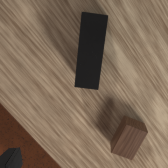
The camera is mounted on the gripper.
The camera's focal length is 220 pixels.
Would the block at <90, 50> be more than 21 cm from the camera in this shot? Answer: yes
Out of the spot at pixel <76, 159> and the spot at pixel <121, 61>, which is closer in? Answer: Going with the spot at pixel <121, 61>.
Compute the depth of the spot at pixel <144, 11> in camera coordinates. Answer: Around 38.1 cm.
